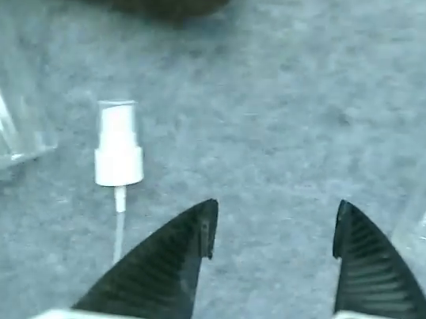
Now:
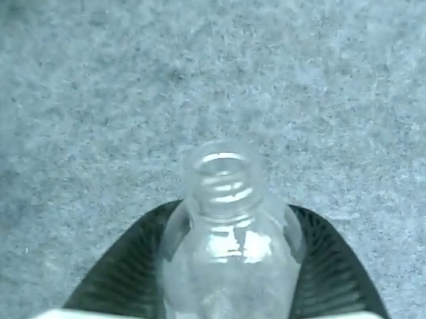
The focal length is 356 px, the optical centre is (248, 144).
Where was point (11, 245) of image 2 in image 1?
hidden
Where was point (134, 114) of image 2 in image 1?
[297, 148]
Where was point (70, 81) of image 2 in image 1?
[251, 113]
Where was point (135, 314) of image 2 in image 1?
on the gripper
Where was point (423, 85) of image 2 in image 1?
out of view
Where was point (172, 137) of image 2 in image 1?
[325, 171]
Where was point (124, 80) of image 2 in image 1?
[297, 118]
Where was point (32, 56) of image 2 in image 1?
[223, 88]
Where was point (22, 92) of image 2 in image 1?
[208, 117]
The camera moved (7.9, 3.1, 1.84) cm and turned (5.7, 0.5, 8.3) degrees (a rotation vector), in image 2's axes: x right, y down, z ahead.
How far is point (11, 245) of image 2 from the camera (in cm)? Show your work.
Match in image 1: hidden, so can't triangulate
Estimated depth ≈ 17.5 cm
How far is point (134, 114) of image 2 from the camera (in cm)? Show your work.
Match in image 1: (297, 148)
Lens distortion: small
Without the rotation = (297, 148) rotated by (-5.7, -0.5, -8.3) degrees = (297, 176)
Disparity in x = 297 - 134 = 163 px
Pixels from centre = 297 - 248 = 49 px
Depth = (focal length · move right - pixels from centre · move ahead) / disparity = (356 · 7.9 - 49 · 1.84) / 163 = (2812.4 - 90.16) / 163 = 2722.24 / 163 = 16.7 cm
